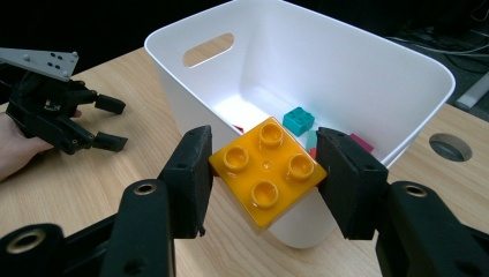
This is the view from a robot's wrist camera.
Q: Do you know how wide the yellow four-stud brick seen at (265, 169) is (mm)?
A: I'd put it at 32 millimeters.
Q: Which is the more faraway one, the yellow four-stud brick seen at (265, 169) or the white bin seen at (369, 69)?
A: the white bin
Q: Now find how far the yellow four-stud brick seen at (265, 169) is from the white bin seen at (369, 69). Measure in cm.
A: Around 23.1 centimeters.
